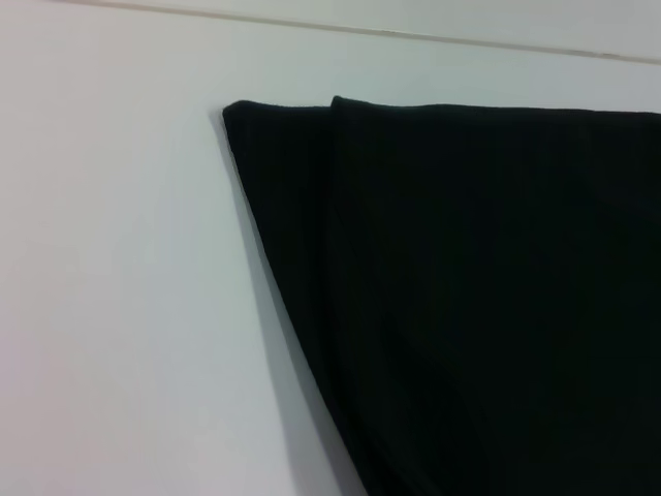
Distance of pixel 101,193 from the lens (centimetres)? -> Around 23.1 centimetres.
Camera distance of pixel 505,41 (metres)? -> Roughly 0.380 metres.
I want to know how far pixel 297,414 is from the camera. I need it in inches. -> Depth: 8.3 inches.
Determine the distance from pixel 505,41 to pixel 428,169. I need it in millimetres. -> Straight line: 146 millimetres.
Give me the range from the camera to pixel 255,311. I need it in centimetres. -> The camera is 22.5 centimetres from pixel 255,311.
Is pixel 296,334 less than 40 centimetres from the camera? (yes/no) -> yes
